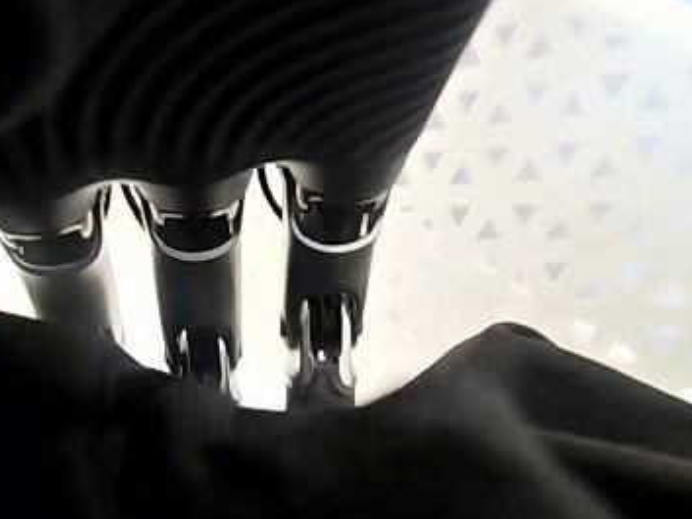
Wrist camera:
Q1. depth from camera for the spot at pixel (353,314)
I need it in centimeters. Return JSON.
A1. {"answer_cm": 11.2}

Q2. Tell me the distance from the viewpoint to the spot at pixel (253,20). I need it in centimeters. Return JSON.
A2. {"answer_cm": 7.1}

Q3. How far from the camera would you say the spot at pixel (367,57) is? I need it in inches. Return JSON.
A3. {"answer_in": 3.0}

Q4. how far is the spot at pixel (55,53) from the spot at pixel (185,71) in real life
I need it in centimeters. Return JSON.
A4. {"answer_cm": 1.3}

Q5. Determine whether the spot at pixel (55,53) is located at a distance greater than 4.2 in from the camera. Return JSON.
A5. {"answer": false}

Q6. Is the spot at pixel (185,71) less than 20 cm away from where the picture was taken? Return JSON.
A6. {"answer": true}

